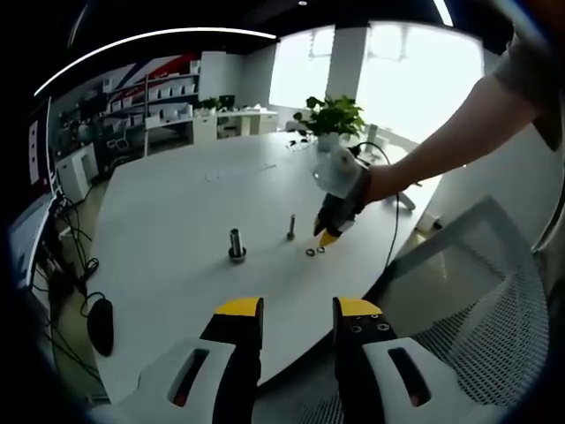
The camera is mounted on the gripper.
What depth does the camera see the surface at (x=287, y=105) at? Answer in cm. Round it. 348cm
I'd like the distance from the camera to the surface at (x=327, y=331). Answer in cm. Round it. 25cm
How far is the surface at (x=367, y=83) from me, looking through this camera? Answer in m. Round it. 2.09m
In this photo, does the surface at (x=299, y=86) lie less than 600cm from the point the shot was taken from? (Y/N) Y
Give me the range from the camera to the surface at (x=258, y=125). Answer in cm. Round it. 321cm
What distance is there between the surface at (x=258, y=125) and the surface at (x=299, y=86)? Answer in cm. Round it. 119cm
